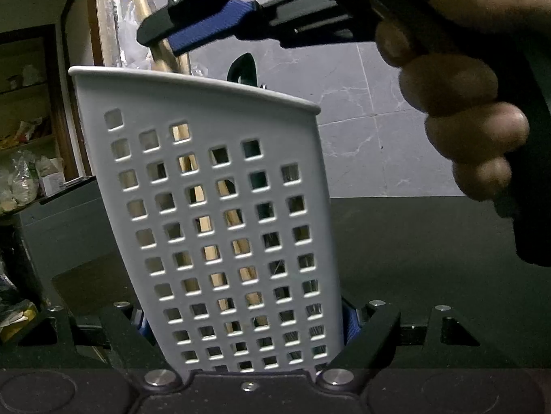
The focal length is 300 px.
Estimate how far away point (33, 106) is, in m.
1.509
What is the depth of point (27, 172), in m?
1.533
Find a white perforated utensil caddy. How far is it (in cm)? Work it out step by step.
Location: (211, 172)
Endpoints: (113, 229), (329, 205)
Size in pixels = √((329 − 113)² + (229 − 205)²) = 217 px
Actual size ≈ 7.0 cm
Depth = focal length × actual size ÷ size in pixels = 300 × 7.0 ÷ 217 = 9.7 cm
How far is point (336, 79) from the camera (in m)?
0.482
